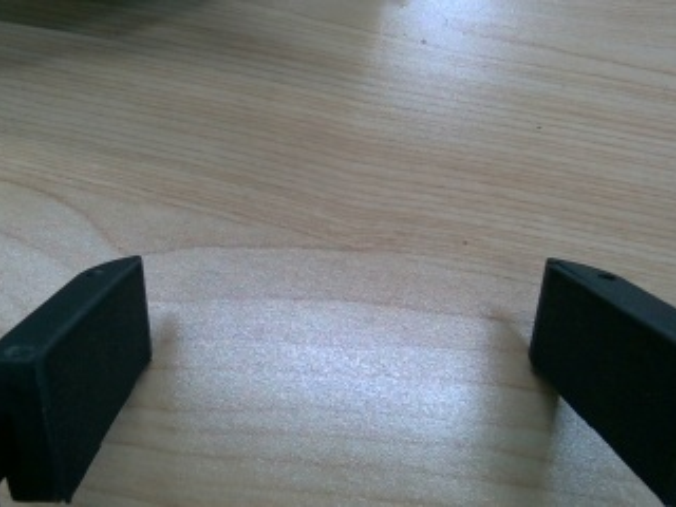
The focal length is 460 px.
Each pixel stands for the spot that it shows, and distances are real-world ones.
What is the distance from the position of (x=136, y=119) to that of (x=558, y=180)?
0.121 metres

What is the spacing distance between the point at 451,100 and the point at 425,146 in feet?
0.069

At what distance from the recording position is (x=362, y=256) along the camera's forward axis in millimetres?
115

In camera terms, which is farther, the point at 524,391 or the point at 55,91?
the point at 55,91

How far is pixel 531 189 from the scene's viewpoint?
130 millimetres

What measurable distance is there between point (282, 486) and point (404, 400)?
0.101 feet

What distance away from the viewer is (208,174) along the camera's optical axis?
4.82 inches

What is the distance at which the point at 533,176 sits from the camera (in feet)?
0.432

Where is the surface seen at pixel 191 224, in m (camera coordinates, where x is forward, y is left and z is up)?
(0.115, 0.038, 0.007)

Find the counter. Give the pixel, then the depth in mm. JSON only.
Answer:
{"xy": [307, 136], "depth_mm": 132}

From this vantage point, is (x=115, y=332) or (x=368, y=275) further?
(x=368, y=275)

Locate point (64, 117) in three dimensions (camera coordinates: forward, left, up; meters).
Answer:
(0.128, 0.080, 0.040)

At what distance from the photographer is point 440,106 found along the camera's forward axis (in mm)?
141

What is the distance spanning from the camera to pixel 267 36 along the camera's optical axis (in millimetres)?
150

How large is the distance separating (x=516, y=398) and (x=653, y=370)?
0.038m

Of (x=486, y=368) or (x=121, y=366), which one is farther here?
(x=486, y=368)

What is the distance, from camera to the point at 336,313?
4.23 inches

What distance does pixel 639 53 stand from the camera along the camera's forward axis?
0.519 ft
